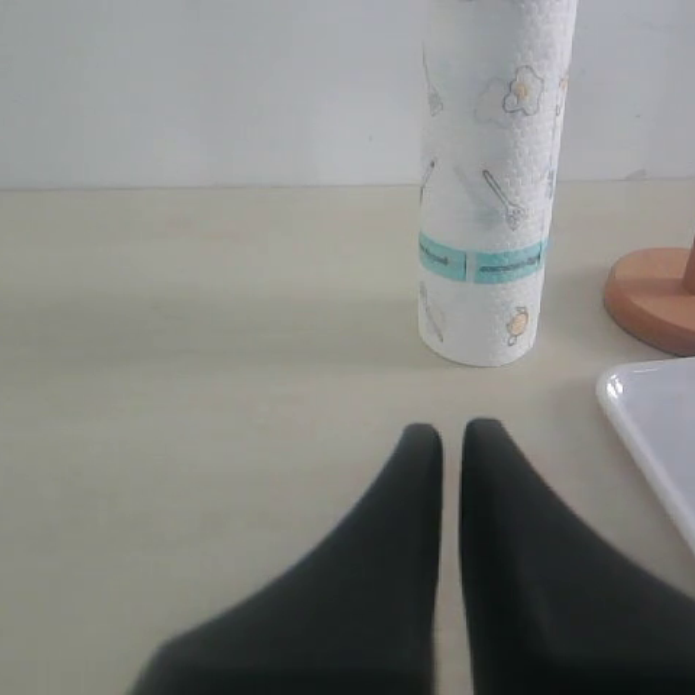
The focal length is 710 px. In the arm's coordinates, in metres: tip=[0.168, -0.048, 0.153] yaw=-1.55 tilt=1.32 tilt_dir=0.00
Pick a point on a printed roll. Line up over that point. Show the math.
Printed roll: pixel (491, 188)
Spot straight below the gripper: below the image
Error right in the image ≈ 0.026 m
Error up in the image ≈ 0.275 m
Image right, in the arm's axes = (cos(yaw), sin(yaw)) = (cos(-1.55), sin(-1.55)) = (0.021, -1.000)
Image up, in the arm's axes = (-sin(yaw), cos(yaw)) = (1.000, 0.021)
Move = error right · image right + error up · image up = 0.026 · (0.021, -1.000) + 0.275 · (1.000, 0.021) = (0.276, -0.020) m
Target = tip + move = (0.168, -0.048) + (0.276, -0.020) = (0.444, -0.068) m
Length of the move = √(0.276² + (-0.020)²) = 0.277 m
Lined up to begin with (within 0.02 m)? 0.277 ≥ 0.02, so no
